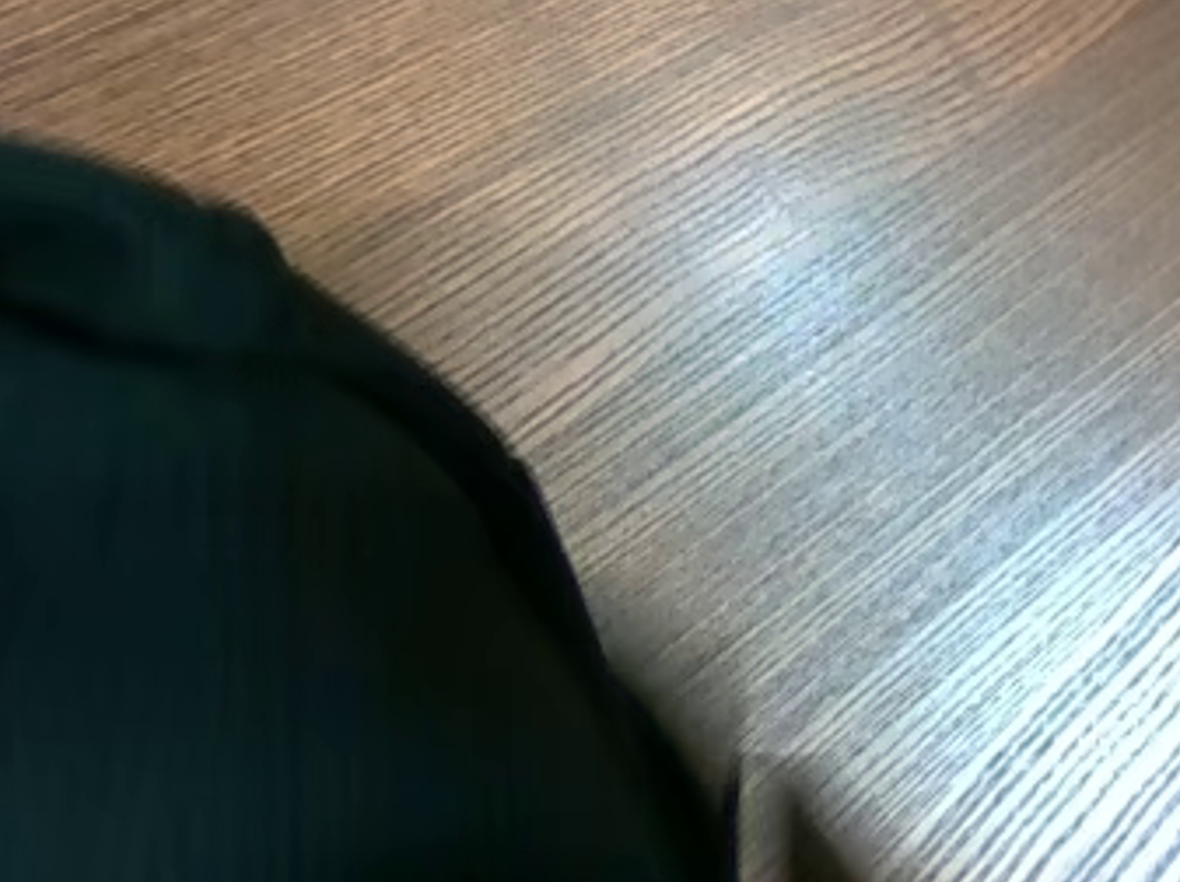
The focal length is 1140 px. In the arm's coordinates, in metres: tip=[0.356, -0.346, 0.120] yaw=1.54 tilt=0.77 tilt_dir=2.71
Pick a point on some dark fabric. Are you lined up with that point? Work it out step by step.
Dark fabric: pixel (78, 719)
Going straight down, the gripper lands at: (400, 742)
Gap right in the picture ≈ -0.054 m
Gap up in the picture ≈ 0.003 m
Picture right, in the arm's axes = (cos(yaw), sin(yaw)) = (cos(1.54), sin(1.54)) = (0.031, 1.000)
Picture up, in the arm's axes = (-sin(yaw), cos(yaw)) = (-1.000, 0.031)
Move = gap right × picture right + gap up × picture up = -0.054 × (0.031, 1.000) + 0.003 × (-1.000, 0.031) = (-0.005, -0.054) m
Goal = tip + move = (0.356, -0.346) + (-0.005, -0.054) = (0.351, -0.400) m
Length of the move = √((-0.005)² + (-0.054)²) = 0.054 m
Lined up (within 0.02 m)? 0.054 ≥ 0.02, so no
